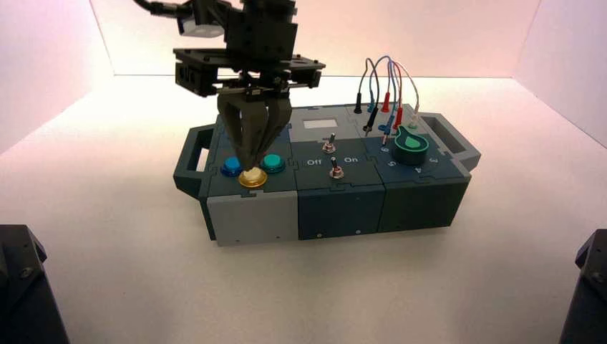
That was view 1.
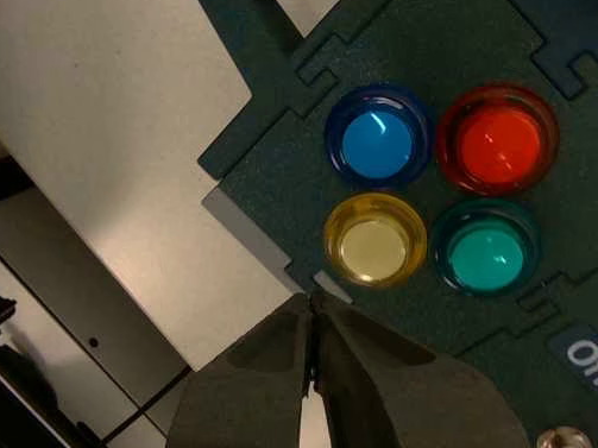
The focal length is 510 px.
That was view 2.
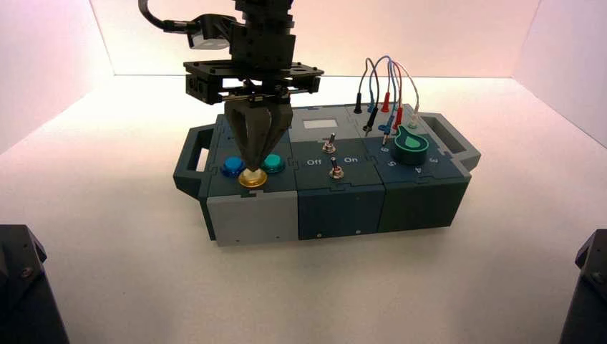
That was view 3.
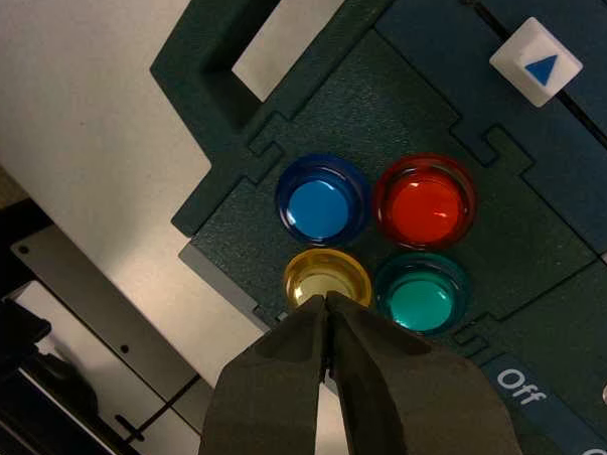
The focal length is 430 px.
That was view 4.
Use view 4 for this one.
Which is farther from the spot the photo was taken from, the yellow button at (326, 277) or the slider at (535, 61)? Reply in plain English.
I think the yellow button.
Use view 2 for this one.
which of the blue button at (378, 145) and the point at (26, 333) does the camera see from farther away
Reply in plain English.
The point at (26, 333).
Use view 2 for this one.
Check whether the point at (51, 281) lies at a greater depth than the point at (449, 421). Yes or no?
yes
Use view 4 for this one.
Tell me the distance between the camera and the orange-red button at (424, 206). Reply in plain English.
Estimated at 13.3 centimeters.
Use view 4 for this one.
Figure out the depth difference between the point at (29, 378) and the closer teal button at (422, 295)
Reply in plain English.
My estimate is 19.6 centimeters.
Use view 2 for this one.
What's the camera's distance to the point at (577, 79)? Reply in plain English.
That's 13.8 centimeters.
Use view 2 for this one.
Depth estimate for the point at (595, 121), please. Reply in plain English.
It's roughly 14.1 centimeters from the lens.
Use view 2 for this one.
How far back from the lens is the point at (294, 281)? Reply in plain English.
Looks like 18.1 centimeters.
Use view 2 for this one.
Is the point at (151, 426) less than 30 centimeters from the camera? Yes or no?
no
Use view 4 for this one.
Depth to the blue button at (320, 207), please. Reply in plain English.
Depth: 14.2 centimeters.
